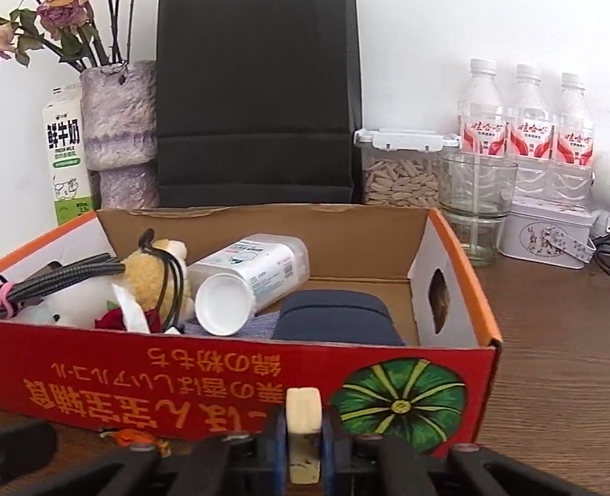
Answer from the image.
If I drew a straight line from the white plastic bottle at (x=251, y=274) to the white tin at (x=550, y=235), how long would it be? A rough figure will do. 33 centimeters
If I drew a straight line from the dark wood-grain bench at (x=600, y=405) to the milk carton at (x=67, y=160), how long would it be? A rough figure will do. 72 centimeters
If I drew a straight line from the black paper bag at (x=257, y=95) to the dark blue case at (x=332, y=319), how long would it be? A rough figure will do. 35 centimeters
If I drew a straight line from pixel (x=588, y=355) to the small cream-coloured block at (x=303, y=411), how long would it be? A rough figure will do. 27 centimeters
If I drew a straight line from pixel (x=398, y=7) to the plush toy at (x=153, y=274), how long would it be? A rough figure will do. 48 centimeters
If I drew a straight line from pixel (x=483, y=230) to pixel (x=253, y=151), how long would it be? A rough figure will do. 28 centimeters
